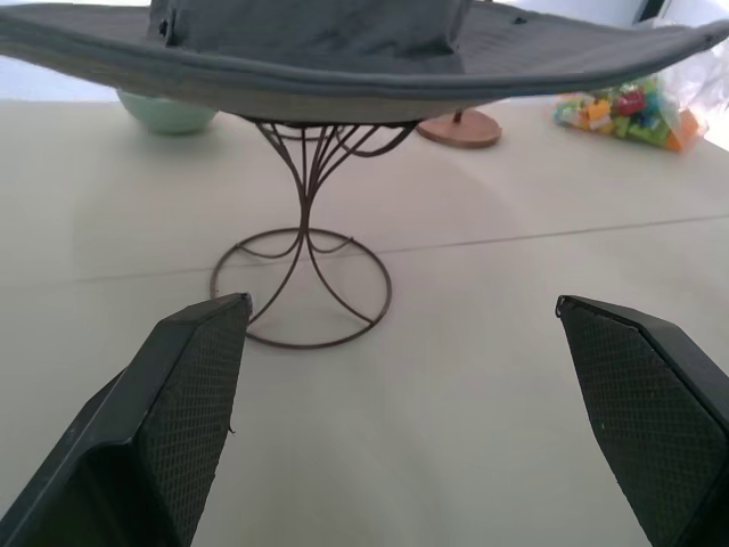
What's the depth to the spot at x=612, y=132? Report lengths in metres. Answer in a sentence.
The camera is separated from the spot at x=612, y=132 by 0.704 meters.
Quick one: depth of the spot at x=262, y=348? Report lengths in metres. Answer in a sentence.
In camera coordinates, the spot at x=262, y=348 has a depth of 0.300 meters.
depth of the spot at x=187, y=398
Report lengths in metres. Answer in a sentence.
The distance from the camera to the spot at x=187, y=398 comes out to 0.068 meters.
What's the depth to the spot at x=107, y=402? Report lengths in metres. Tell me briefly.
The camera depth at the spot at x=107, y=402 is 0.060 meters.
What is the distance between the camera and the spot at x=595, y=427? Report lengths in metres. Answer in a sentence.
The distance between the lens and the spot at x=595, y=427 is 0.087 meters.
